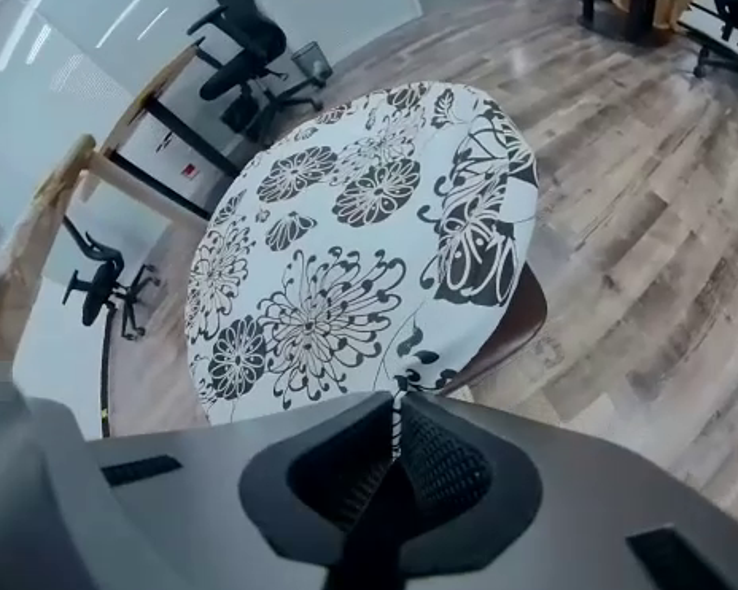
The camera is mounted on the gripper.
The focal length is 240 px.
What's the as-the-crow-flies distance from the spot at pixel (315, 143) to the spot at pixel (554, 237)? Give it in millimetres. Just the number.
605

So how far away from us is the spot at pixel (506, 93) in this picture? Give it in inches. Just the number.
27.8

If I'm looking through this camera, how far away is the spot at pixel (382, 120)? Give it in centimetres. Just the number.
22.6

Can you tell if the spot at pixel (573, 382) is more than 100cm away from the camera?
no

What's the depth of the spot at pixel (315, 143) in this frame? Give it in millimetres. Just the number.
267

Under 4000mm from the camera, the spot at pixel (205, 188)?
yes

